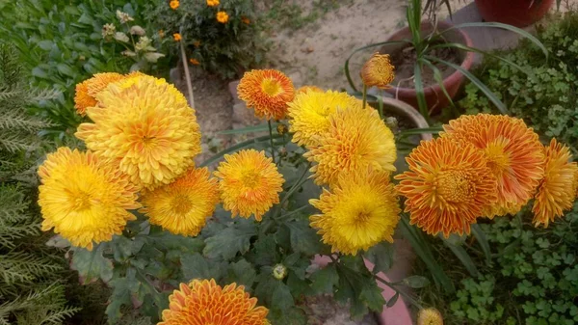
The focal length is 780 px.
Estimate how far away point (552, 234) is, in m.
1.220
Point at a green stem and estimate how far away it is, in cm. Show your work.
Pixel: (271, 140)
Endpoints: (269, 120), (274, 163)
Size in pixels = sqrt((274 - 269)**2 + (163 - 120)**2) = 43 px
True size ~ 4.7 cm
Depth = focal length * true size / size in pixels = 780 * 4.7 / 43 = 85.3 cm
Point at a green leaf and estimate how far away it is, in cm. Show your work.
Pixel: (230, 242)
Endpoints: (204, 254), (256, 230)
Size in pixels = sqrt((256 - 204)**2 + (254 - 230)**2) = 57 px
True size ~ 5.8 cm
Depth = focal length * true size / size in pixels = 780 * 5.8 / 57 = 79.4 cm
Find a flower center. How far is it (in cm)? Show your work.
Pixel: (455, 186)
Endpoints: (435, 178), (474, 194)
Size in pixels = sqrt((474 - 435)**2 + (194 - 178)**2) = 42 px
True size ~ 3.4 cm
Depth = focal length * true size / size in pixels = 780 * 3.4 / 42 = 63.1 cm
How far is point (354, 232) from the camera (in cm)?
69.3
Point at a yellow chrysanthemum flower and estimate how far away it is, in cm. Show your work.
Pixel: (144, 130)
Endpoints: (98, 103), (193, 157)
Size in pixels = sqrt((193 - 98)**2 + (157 - 103)**2) = 109 px
True size ~ 9.2 cm
Depth = focal length * true size / size in pixels = 780 * 9.2 / 109 = 65.8 cm
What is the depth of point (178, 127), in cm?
66.7
